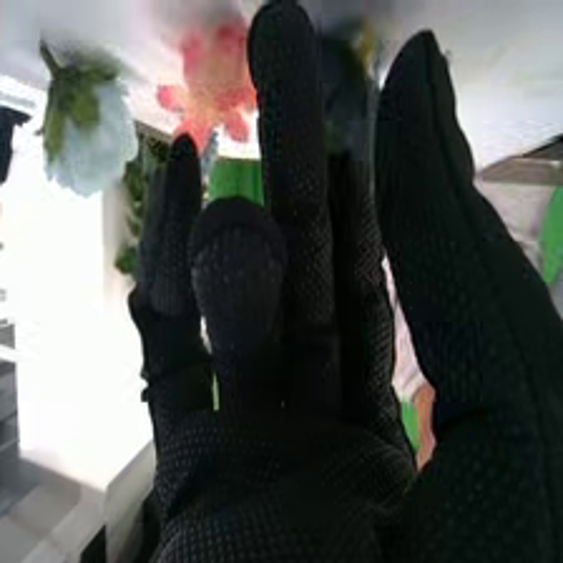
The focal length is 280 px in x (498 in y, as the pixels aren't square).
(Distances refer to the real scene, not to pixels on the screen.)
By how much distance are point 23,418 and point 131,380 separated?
90.2 centimetres

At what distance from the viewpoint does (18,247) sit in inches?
94.47

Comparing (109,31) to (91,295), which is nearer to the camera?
(109,31)

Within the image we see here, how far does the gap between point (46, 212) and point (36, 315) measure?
21.47 inches

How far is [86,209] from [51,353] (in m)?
0.837

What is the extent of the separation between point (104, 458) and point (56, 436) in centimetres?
43.8

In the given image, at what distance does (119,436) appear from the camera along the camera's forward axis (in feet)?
9.261

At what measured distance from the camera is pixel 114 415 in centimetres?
278.6

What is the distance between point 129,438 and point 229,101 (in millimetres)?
3371

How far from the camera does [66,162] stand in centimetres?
13.0

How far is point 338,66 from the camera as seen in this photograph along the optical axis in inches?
3.87

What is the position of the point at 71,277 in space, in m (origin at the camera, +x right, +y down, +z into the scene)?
(-1.898, -0.009, 2.517)

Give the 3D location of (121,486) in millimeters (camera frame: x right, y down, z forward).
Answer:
(-1599, 1148, 2779)

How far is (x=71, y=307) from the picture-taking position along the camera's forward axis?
255.4cm

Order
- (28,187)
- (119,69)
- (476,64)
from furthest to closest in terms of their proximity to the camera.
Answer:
(28,187) > (119,69) > (476,64)

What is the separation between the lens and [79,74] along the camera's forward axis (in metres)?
0.135

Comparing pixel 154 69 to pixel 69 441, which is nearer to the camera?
pixel 154 69

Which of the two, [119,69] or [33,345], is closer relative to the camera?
[119,69]

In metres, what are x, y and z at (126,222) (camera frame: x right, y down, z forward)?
(-1.517, -0.311, 2.729)

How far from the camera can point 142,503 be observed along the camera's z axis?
3029 mm

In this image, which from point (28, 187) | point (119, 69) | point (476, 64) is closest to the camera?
point (476, 64)

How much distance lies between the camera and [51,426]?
2.650 m

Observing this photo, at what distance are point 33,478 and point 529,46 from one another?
11.696 ft
